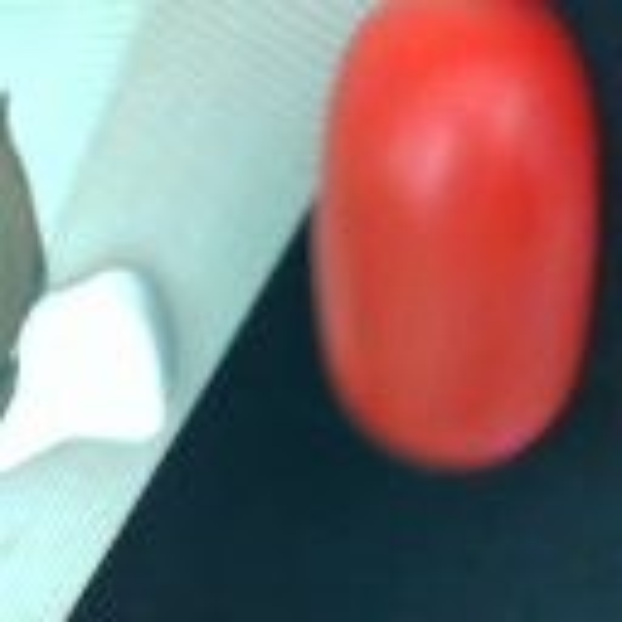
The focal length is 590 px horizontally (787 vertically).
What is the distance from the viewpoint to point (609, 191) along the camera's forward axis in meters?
0.139

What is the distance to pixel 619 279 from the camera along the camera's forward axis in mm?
145

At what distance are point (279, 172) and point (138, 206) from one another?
0.037 m

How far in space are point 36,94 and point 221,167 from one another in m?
0.045

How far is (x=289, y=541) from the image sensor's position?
0.586ft

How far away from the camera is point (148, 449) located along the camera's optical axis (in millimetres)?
176

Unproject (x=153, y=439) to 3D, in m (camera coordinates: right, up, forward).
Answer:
(-0.046, -0.027, 0.175)

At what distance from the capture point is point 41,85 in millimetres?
141

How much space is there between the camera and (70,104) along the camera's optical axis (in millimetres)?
142

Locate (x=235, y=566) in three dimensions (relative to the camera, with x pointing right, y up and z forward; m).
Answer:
(-0.023, -0.058, 0.183)

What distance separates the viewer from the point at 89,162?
0.483 ft

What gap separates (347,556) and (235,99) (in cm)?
10.4

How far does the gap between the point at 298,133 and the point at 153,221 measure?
41 millimetres

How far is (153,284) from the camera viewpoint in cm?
15.7

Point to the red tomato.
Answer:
[454, 225]
